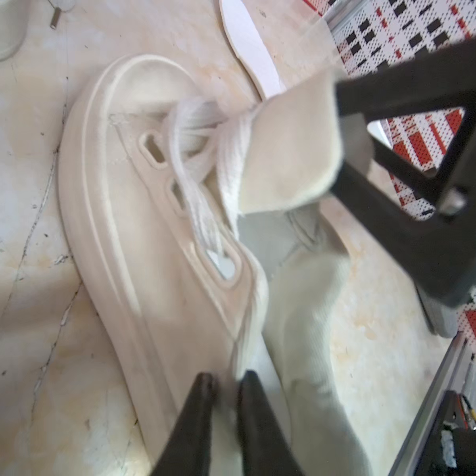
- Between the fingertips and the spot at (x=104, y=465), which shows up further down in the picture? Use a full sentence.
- The spot at (x=104, y=465) is further down in the picture.
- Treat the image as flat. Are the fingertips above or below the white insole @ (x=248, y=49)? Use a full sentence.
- In the image, the fingertips are below the white insole @ (x=248, y=49).
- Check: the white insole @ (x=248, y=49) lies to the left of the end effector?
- no
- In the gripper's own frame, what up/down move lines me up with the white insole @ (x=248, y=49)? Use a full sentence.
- The up/down offset of the white insole @ (x=248, y=49) from the tool axis, in the end effector's frame, is 0.132 metres up.
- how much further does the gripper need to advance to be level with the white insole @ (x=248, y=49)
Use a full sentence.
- In the gripper's forward direction, the gap from the tips to the white insole @ (x=248, y=49) measures 0.339 metres.
